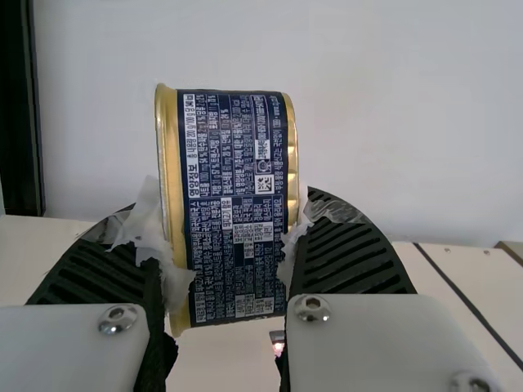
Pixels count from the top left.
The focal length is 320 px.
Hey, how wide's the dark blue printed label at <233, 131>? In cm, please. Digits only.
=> 3.4
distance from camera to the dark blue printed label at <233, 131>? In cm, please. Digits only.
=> 10.3
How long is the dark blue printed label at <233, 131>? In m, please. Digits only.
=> 0.079
